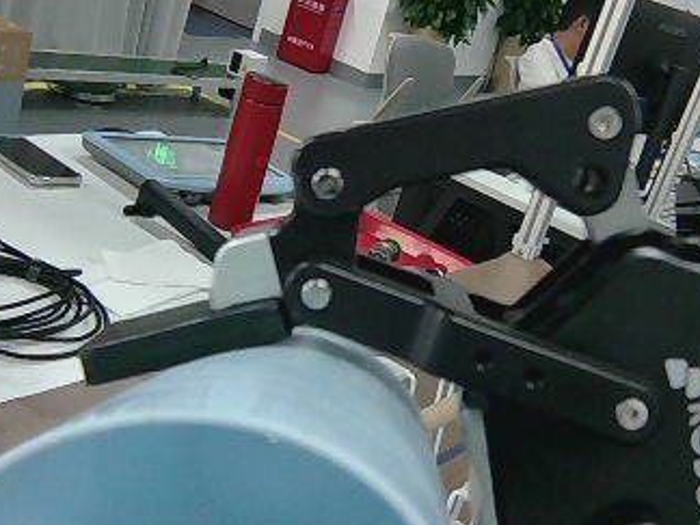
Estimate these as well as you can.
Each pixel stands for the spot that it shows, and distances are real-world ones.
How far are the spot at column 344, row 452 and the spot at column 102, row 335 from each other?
roughly 58mm
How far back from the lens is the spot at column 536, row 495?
roughly 177mm
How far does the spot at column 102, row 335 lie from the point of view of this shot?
roughly 174mm
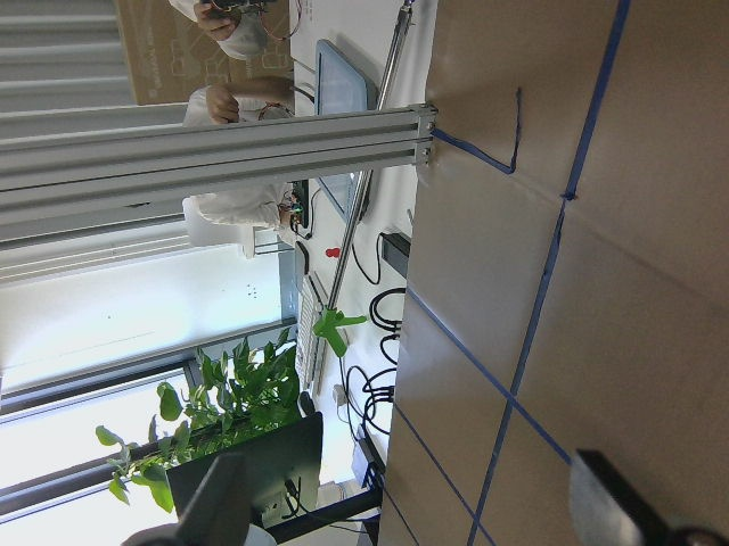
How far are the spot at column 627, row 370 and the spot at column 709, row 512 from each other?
roughly 119mm
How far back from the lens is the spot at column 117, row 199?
roughly 494mm
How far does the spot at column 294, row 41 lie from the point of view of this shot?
roughly 1166mm
